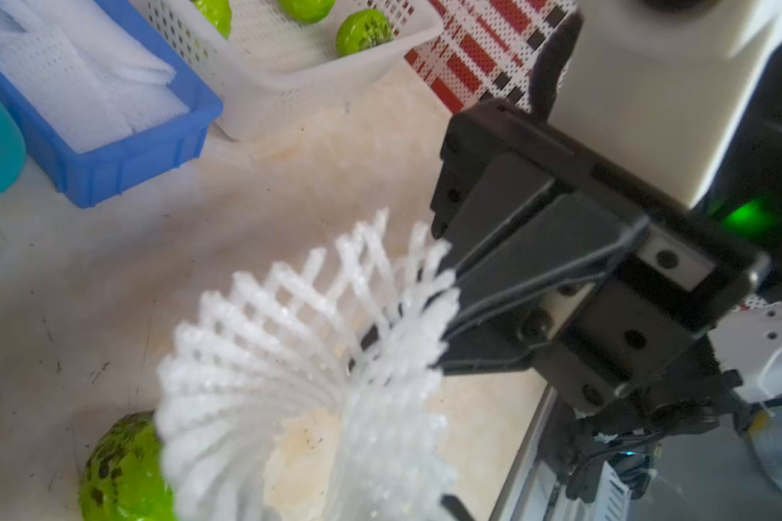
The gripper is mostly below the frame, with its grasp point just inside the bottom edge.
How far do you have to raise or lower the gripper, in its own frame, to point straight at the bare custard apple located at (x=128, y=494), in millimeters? Down: 80 mm.
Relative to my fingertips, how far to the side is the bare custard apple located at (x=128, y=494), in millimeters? Left: 101 mm.
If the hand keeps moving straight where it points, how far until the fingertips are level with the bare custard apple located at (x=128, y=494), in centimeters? 6.9 cm.
